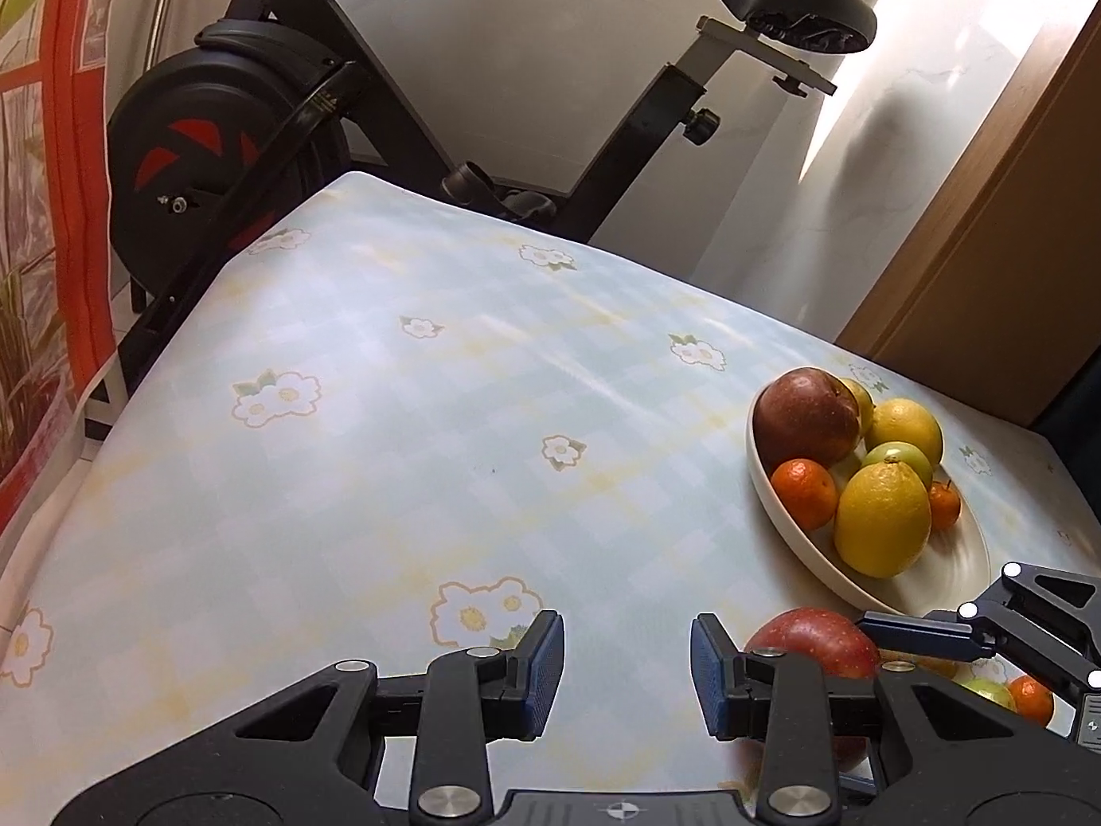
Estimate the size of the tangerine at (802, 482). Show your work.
Real size ≈ 3.8 cm
Opposite edges: (789, 461), (827, 522)
Size in pixels = √((827 - 789)² + (522 - 461)²) = 72 px
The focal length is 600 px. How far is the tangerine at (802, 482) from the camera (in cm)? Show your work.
Distance from the camera = focal length · real size / size in pixels = 600 · 3.8 / 72 = 31.7 cm
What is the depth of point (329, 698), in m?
0.083
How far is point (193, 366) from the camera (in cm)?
23.4
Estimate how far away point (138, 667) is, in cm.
14.7
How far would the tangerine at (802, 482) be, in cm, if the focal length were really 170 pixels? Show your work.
Distance from the camera = focal length · real size / size in pixels = 170 · 3.8 / 72 = 9.0 cm
